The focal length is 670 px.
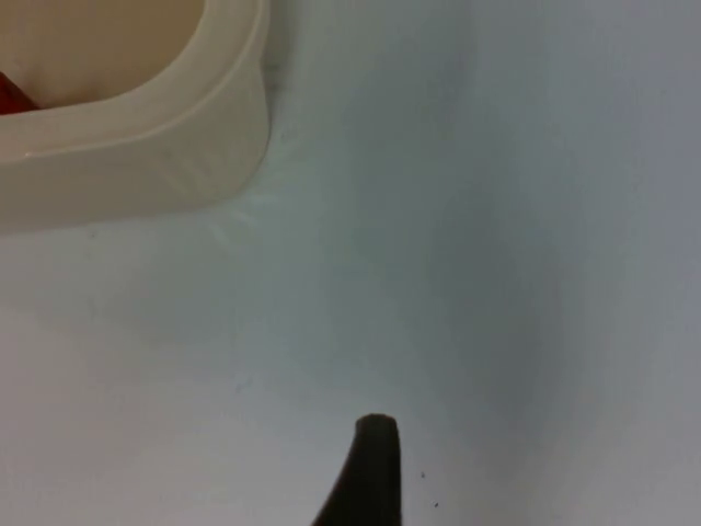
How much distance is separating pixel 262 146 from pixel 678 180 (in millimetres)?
251

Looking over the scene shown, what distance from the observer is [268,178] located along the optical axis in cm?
41.4

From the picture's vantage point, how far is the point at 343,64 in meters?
0.43

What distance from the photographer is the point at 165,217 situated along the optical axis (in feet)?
1.35

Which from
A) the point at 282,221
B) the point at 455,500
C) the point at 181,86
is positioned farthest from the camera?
the point at 282,221

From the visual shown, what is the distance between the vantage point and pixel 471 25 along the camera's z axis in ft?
1.42

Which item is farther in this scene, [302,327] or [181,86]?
[302,327]

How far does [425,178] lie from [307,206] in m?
0.07

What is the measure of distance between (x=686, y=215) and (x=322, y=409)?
24.2 cm

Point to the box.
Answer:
[142, 166]

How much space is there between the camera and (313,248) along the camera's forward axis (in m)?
0.40

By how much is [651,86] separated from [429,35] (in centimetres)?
14.1

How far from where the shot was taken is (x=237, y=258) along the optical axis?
403 millimetres

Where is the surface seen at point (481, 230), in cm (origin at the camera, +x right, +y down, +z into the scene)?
(7.9, -3.1, 40.0)

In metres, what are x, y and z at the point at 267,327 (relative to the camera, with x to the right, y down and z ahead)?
(-0.048, 0.027, 0.393)

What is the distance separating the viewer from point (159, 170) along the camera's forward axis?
361 millimetres

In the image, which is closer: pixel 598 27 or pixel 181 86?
pixel 181 86

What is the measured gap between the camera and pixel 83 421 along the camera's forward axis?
15.14 inches
